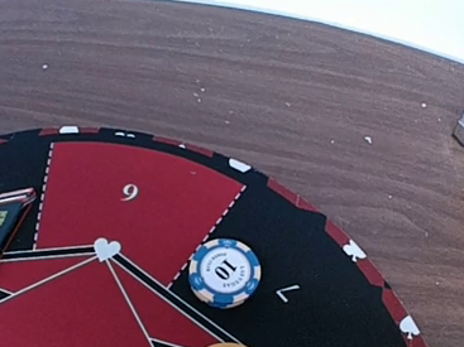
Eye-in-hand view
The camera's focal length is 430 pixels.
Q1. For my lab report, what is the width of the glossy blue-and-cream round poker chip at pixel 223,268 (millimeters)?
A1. Around 40 mm across.

